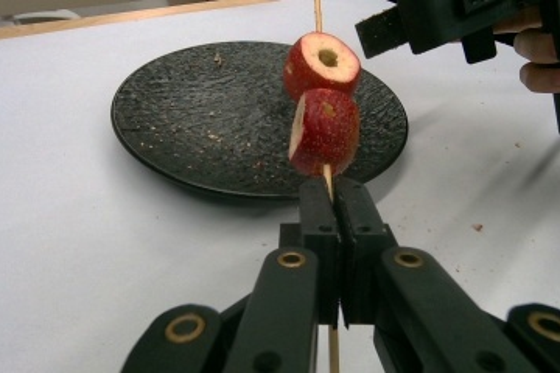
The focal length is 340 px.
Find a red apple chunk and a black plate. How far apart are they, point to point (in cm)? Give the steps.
Red apple chunk: pixel (325, 120), depth ≈ 11.3 cm
Black plate: pixel (204, 108), depth ≈ 25.3 cm
Offset in the image plane ≈ 8.7 cm
Depth offset = 25.3 - 11.3 = 14.0 cm
Straight-line distance = sqrt(offset in the image plane^2 + depth offset^2) = sqrt(8.7^2 + 14.0^2) = 16.5 cm
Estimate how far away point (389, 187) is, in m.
0.23
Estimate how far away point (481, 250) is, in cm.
19.5
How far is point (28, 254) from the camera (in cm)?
16.4
